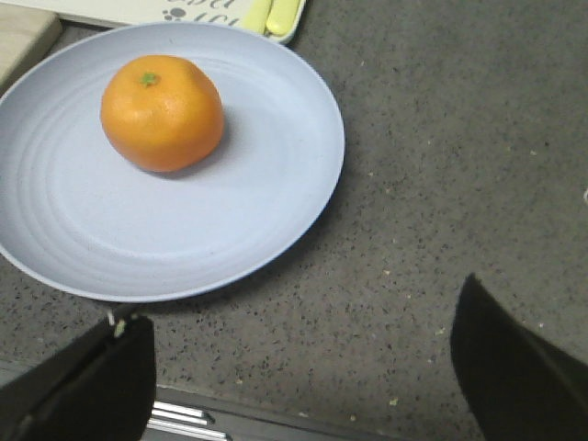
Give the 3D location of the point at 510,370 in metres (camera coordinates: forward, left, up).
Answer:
(0.088, -0.042, -0.031)

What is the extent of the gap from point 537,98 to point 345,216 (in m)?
0.188

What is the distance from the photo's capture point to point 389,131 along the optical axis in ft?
1.079

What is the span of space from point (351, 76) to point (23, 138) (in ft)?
0.784

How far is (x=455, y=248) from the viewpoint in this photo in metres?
0.279

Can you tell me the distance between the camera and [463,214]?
0.292 m

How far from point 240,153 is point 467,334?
0.230 m

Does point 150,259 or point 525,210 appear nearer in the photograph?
point 150,259

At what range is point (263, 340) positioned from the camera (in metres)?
0.246

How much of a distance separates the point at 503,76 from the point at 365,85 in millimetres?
111

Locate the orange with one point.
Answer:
[162, 112]

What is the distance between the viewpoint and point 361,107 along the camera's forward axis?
34.1 centimetres

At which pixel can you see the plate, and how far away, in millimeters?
[257,202], 290 millimeters

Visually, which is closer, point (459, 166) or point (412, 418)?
point (412, 418)

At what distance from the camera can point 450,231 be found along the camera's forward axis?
0.285 m

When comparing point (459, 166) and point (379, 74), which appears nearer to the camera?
point (459, 166)

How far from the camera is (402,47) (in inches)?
14.90

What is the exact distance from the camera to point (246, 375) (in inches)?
9.29

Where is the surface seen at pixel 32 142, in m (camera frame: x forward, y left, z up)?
(0.306, 0.173, 0.045)
